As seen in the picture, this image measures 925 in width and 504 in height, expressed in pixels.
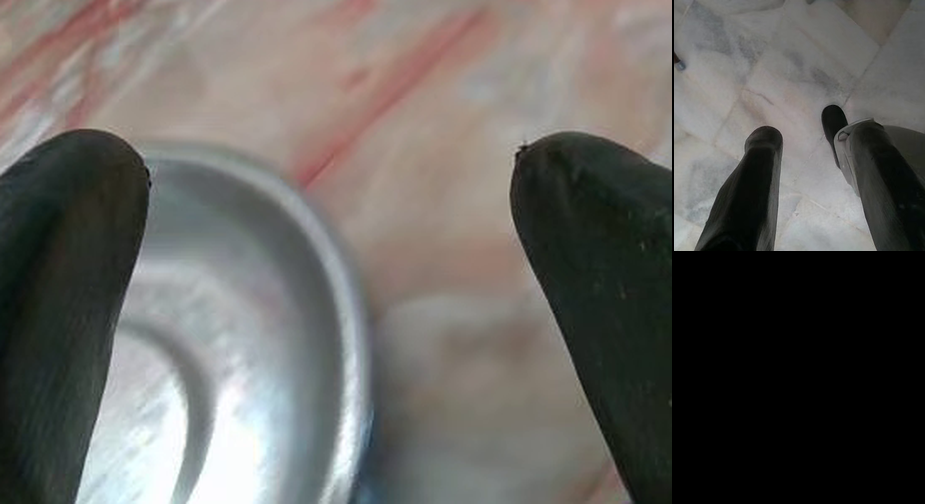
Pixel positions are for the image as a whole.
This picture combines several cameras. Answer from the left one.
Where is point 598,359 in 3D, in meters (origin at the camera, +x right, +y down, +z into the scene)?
(0.031, 0.013, 0.078)

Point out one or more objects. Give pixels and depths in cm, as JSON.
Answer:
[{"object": "plate", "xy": [219, 421], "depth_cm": 15.5}]

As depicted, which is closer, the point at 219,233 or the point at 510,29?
the point at 219,233

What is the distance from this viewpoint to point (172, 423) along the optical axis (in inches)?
6.30

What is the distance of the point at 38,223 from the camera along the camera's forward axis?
0.219ft

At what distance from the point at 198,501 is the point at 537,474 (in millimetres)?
72

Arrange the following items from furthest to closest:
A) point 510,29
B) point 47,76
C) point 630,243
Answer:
point 47,76 > point 510,29 > point 630,243

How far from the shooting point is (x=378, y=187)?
19.2 centimetres

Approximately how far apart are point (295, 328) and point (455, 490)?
0.172 ft

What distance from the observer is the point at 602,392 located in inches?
3.07

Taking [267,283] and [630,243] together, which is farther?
[267,283]

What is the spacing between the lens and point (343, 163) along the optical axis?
0.205 m

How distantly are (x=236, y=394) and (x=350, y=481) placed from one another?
0.153ft

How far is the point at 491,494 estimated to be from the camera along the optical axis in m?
0.124

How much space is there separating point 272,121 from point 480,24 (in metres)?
0.082

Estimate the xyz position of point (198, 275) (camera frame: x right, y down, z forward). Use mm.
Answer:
(-38, 7, 184)

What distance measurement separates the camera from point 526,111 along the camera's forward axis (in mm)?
199

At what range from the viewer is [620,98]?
19.1cm
